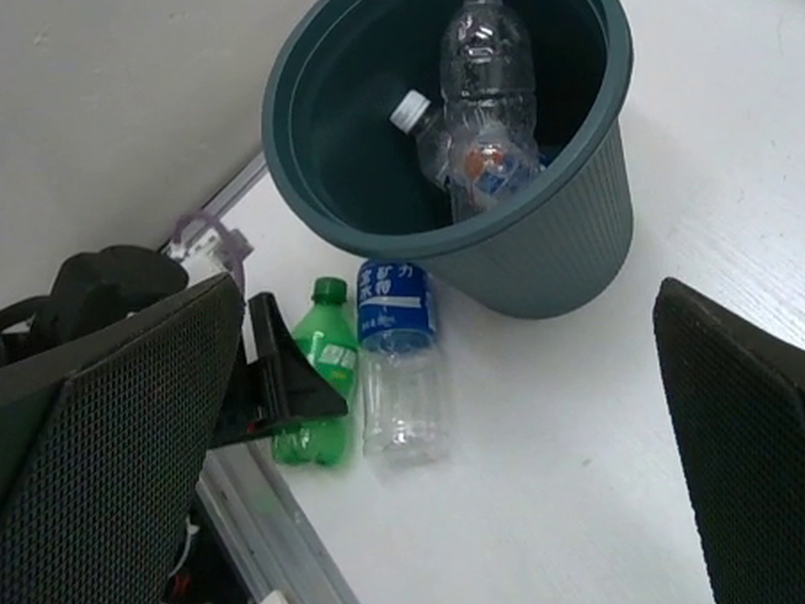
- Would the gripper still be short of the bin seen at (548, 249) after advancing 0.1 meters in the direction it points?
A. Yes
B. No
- A. Yes
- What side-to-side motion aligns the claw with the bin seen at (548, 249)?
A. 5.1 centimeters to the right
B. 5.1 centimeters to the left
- A. 5.1 centimeters to the right
